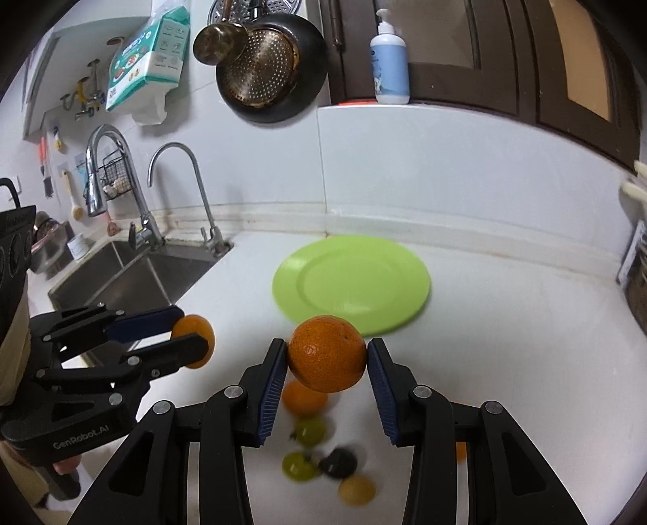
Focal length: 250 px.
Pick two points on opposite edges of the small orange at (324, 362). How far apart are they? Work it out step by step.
Actual size ~ 3.7 cm
Opposite edges: (314, 389), (341, 318)
Size in pixels = sqrt((341 - 314)**2 + (389 - 318)**2) = 76 px
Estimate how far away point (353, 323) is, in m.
0.286
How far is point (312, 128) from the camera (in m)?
0.381
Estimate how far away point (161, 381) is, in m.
0.239
